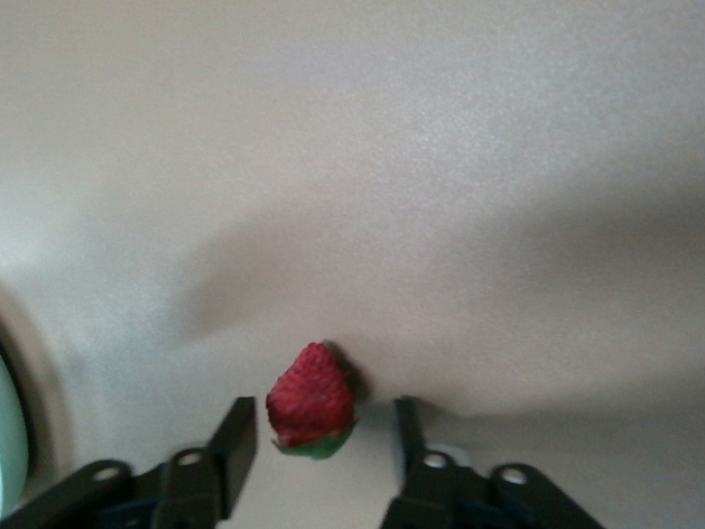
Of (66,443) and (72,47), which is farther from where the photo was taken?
(66,443)

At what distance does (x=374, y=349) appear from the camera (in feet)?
0.53

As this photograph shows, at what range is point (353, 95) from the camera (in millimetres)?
146

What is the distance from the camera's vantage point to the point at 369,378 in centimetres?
16.4

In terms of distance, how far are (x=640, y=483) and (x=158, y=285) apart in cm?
20.9

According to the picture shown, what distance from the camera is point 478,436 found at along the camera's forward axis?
0.15 metres

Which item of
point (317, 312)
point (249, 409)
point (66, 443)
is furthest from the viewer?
point (66, 443)

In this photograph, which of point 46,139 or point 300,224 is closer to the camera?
point 300,224

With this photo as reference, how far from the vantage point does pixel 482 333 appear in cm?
14.0

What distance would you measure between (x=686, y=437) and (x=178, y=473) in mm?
136

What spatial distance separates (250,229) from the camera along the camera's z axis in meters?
0.18

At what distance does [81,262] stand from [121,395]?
8.0 centimetres

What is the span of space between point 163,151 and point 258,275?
7.4 cm

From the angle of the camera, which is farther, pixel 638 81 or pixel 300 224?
pixel 300 224

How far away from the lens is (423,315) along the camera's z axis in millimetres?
149

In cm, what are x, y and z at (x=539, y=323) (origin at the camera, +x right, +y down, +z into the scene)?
(5.7, 1.8, 13.1)

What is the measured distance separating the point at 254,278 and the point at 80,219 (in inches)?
4.94

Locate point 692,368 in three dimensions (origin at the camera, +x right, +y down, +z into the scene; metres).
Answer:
(0.090, 0.028, 0.114)

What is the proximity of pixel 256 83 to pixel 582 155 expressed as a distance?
0.12m

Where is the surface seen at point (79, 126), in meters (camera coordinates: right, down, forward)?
(-0.141, -0.071, 0.222)

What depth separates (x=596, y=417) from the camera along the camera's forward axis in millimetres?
128

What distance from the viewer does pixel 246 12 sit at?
0.16 metres

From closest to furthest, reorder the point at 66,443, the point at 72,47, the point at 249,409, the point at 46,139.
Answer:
the point at 249,409 → the point at 72,47 → the point at 46,139 → the point at 66,443
